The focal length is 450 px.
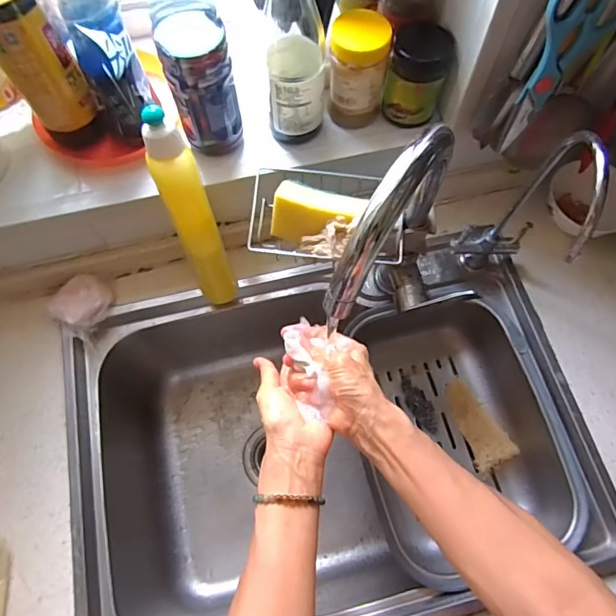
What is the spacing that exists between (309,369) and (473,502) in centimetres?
18.3

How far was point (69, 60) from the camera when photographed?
480 millimetres

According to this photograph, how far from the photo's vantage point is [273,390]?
0.437 meters

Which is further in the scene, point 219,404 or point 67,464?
point 219,404

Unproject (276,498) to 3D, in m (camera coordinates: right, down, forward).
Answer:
(-0.026, 0.163, 0.382)

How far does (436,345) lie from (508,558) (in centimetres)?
40.1

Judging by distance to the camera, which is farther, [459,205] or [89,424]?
[459,205]

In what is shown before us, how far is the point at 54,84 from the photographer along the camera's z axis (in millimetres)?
498

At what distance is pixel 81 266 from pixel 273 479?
403 mm

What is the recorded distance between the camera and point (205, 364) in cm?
81.1

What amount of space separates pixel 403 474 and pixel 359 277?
184mm

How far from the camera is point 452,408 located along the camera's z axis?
0.670 m

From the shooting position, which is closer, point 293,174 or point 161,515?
point 293,174

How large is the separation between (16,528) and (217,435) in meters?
0.312

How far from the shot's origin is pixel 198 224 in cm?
49.0

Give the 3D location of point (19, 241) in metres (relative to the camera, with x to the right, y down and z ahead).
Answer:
(-0.417, -0.095, 0.670)

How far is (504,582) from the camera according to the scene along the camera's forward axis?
33.1 centimetres

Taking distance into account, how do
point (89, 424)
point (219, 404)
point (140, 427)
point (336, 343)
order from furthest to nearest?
point (219, 404)
point (140, 427)
point (89, 424)
point (336, 343)

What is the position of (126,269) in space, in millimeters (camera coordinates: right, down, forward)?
(-251, -51, 637)

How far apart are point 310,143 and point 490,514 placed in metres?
0.453

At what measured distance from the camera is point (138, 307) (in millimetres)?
624

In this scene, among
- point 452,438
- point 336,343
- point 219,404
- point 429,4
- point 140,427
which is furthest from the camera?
point 219,404

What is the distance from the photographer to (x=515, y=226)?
0.662 meters
